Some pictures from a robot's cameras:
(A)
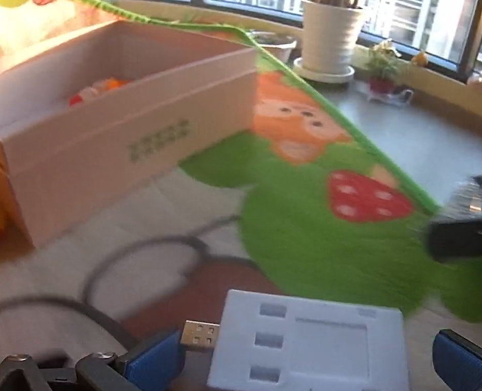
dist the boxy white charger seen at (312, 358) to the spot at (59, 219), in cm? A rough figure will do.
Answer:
16 cm
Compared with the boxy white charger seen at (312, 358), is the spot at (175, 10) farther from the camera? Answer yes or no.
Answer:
Yes
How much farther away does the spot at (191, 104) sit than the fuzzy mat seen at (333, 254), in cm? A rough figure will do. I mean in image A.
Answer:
5 cm
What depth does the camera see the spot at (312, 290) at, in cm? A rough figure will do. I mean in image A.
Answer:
18 cm
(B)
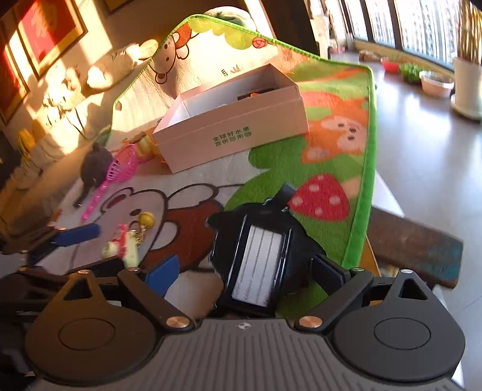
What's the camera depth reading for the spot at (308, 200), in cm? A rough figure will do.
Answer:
20 cm
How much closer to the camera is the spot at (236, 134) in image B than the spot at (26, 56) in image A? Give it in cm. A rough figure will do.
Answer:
4 cm
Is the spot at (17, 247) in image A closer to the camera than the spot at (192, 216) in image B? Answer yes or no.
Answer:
Yes
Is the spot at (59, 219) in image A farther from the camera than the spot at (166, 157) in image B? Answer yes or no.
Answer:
No
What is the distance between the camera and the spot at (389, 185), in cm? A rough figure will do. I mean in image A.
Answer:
26 cm
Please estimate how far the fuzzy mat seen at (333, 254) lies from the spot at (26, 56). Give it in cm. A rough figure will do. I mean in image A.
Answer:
33 cm
